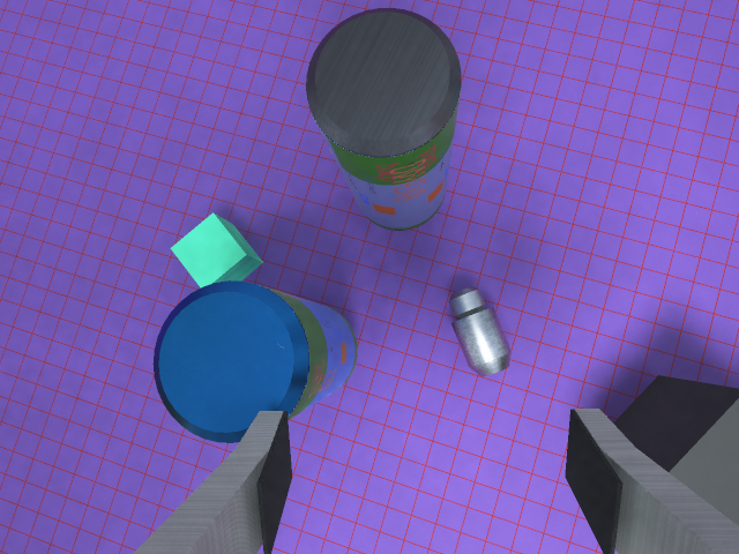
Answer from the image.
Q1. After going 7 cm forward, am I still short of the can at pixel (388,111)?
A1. No.

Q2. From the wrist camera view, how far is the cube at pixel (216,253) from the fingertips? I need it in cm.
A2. That's about 16.9 cm.

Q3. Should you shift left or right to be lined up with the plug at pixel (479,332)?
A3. I'd say right.

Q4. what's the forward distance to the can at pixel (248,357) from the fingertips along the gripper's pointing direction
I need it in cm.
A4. 1.2 cm along the approach axis.

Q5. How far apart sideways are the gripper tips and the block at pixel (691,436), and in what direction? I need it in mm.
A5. My estimate is 109 mm right.

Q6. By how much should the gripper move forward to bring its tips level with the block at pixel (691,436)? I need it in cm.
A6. Approximately 4.7 cm.

